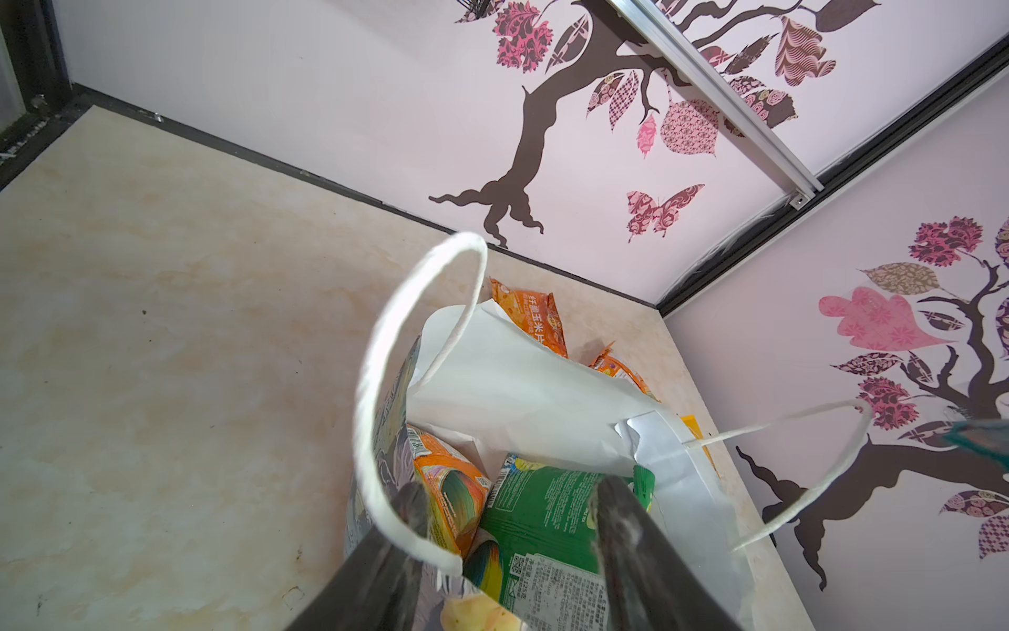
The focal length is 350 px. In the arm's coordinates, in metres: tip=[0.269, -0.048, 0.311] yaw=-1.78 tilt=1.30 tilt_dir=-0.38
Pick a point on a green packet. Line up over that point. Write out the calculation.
Green packet: at (530, 561)
Spot straight below the gripper: (309, 625)
Error right in the picture ≈ 0.105 m
Error up in the picture ≈ 0.021 m
Picture right, in the arm's axes = (cos(yaw), sin(yaw)) = (cos(-1.78), sin(-1.78)) = (-0.208, -0.978)
Picture up, in the arm's axes = (-sin(yaw), cos(yaw)) = (0.978, -0.208)
Move = error right × picture right + error up × picture up = 0.105 × (-0.208, -0.978) + 0.021 × (0.978, -0.208) = (-0.001, -0.107) m
Target = tip + move = (0.269, -0.048) + (-0.001, -0.107) = (0.268, -0.155) m
Distance to move = √((-0.001)² + (-0.107)²) = 0.107 m
Lined up to begin with (within 0.02 m)? 0.107 ≥ 0.02, so no
